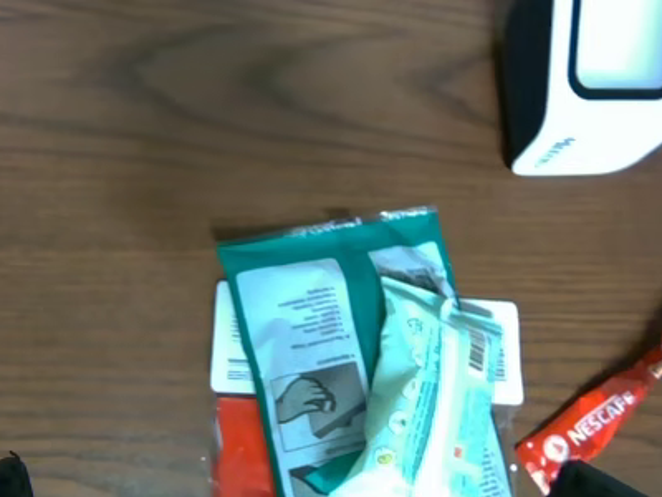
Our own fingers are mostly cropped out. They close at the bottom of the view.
The side-to-side move that centers the gripper on the packet seen at column 578, row 431 is 8 inches to the right.
The along-axis distance from the fingertips to the packet seen at column 578, row 431 works out to 8 inches.
